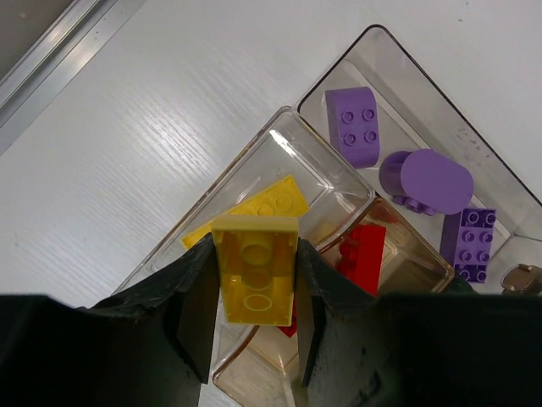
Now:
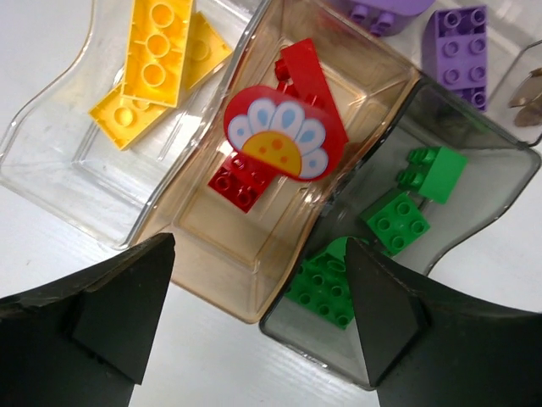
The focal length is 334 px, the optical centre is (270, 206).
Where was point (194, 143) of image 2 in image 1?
hidden
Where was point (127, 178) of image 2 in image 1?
hidden
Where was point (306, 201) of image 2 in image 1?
hidden
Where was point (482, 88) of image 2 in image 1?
[484, 267]
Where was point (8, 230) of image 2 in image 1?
hidden
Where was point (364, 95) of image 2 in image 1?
[397, 251]
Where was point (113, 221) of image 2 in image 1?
hidden
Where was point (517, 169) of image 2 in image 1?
hidden
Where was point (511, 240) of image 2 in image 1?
hidden
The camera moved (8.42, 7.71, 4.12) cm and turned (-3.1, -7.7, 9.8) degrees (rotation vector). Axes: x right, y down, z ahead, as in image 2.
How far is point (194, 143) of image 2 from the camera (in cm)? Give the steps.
Same point in image 1: hidden, so can't triangulate
Depth ≈ 18.7 cm
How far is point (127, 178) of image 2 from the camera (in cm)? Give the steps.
Same point in image 1: hidden, so can't triangulate
Depth ≈ 23.5 cm
